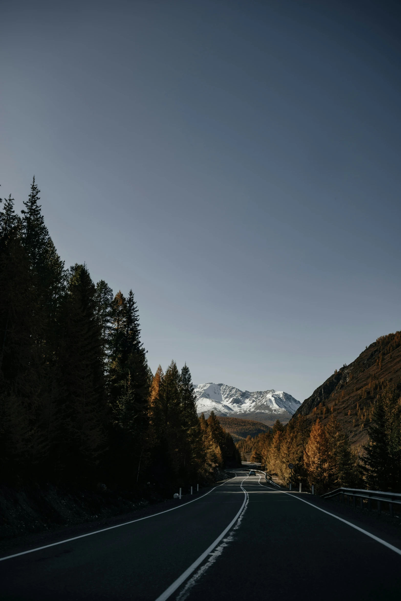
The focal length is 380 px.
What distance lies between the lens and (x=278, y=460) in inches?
3091

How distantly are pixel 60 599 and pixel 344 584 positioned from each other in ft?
13.0

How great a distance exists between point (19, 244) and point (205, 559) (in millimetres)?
17304

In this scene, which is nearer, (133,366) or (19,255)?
(19,255)

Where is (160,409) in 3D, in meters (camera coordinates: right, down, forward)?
(-4.78, 12.97, 45.38)

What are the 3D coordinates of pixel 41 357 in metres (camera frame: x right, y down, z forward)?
(-8.38, 2.99, 20.11)

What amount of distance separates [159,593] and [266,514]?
11219 millimetres

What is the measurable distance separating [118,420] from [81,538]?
22303 millimetres

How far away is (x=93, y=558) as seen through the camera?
760 centimetres

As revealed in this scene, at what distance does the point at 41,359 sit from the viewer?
814 inches

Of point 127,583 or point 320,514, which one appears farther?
point 320,514

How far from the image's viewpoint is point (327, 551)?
7828 millimetres

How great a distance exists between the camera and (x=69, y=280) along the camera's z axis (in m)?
35.0

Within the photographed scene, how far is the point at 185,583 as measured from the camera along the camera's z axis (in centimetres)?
566

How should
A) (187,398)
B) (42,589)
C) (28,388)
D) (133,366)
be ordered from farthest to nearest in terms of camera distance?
(187,398), (133,366), (28,388), (42,589)

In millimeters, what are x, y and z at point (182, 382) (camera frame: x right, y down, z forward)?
(-2846, 12748, 58969)

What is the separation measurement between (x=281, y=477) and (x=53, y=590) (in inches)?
3048

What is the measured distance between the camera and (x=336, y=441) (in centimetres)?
5703

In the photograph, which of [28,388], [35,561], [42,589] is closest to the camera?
[42,589]

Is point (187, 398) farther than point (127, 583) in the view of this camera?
Yes

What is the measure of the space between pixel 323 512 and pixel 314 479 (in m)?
47.2

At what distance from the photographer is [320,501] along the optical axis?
23.4m

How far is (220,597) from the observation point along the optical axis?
197 inches
